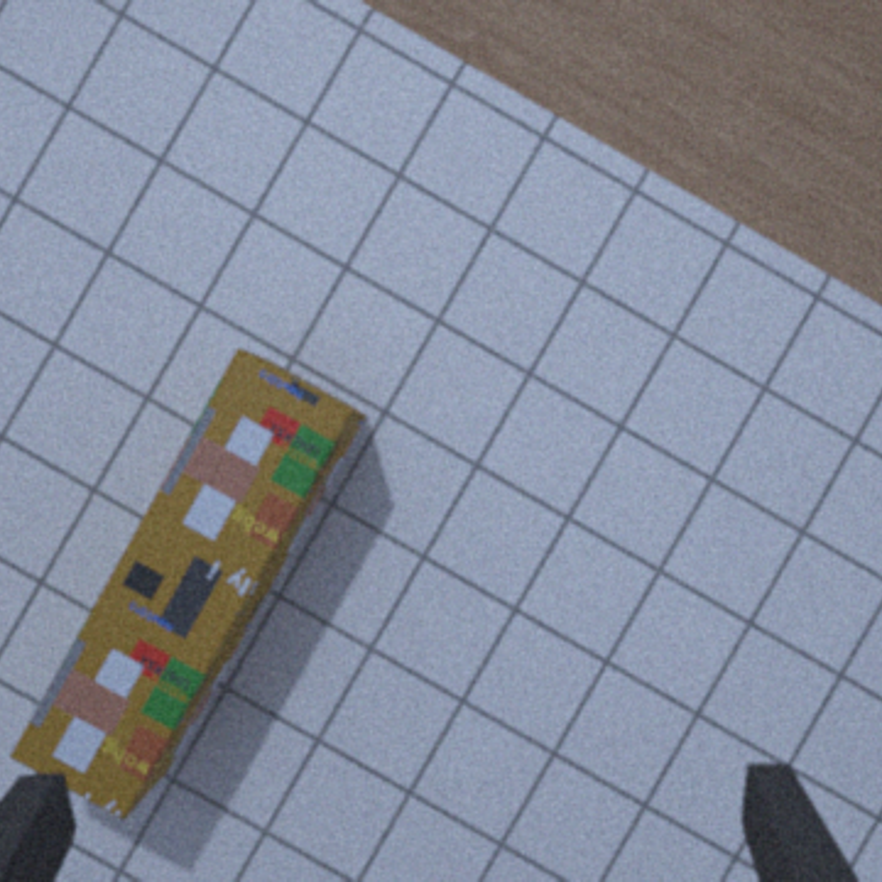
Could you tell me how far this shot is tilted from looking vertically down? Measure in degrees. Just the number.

2

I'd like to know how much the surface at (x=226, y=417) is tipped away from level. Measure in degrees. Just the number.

0

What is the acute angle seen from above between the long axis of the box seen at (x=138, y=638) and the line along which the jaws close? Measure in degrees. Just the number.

60

